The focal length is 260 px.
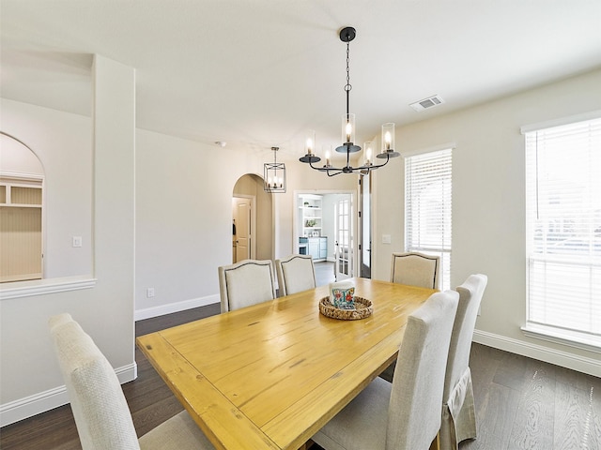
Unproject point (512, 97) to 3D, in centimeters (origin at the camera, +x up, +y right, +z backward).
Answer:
(133, 220, -273)

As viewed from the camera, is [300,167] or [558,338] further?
[300,167]

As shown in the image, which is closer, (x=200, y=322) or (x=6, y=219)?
(x=200, y=322)

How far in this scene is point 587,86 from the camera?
234cm

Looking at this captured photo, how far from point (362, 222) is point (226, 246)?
8.27ft

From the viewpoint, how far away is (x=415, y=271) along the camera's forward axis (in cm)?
264

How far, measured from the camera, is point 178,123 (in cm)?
349

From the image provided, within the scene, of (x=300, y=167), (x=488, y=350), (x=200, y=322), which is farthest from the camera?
(x=300, y=167)

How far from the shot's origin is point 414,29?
182cm

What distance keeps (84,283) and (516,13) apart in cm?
361

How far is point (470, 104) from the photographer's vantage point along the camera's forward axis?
2.93 m

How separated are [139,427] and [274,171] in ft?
13.9

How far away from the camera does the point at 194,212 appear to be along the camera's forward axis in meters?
4.24

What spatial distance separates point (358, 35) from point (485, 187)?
7.05ft

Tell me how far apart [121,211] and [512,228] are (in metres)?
3.78

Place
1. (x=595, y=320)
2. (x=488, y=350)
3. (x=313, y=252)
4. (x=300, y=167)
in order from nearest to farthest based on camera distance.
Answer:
1. (x=595, y=320)
2. (x=488, y=350)
3. (x=300, y=167)
4. (x=313, y=252)

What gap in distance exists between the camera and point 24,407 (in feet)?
6.02

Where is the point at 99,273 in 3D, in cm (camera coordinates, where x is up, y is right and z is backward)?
(-40, -165, -214)

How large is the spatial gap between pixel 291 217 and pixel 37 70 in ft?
13.2

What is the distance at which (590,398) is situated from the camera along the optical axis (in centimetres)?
200

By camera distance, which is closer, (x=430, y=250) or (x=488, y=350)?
(x=488, y=350)

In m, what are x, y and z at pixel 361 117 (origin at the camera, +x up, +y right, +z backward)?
(1.35, 0.76, -3.29)

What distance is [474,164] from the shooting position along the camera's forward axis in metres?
2.97
